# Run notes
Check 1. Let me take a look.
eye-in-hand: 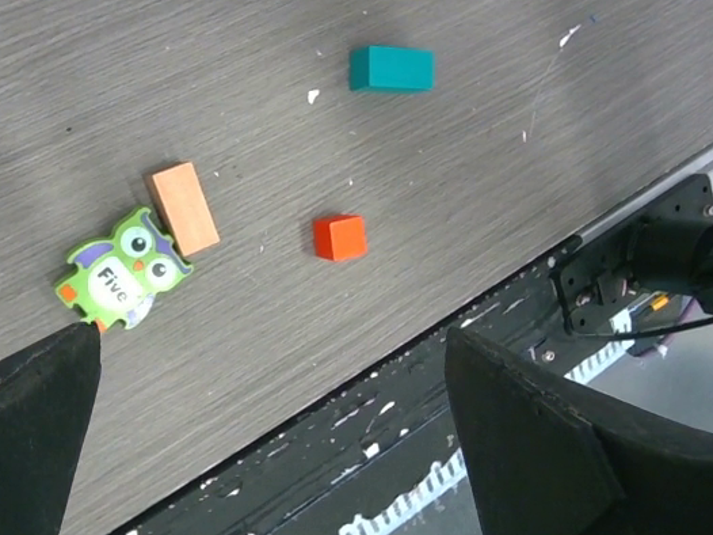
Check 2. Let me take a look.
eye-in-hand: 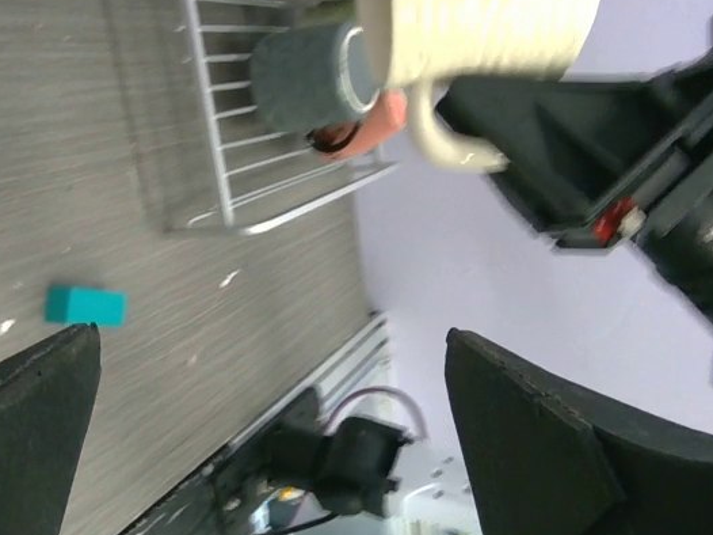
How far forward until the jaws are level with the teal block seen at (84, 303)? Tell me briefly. Around 15.5 cm forward.
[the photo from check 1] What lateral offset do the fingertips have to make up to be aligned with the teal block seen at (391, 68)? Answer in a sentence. I'd say 7.3 cm to the right.
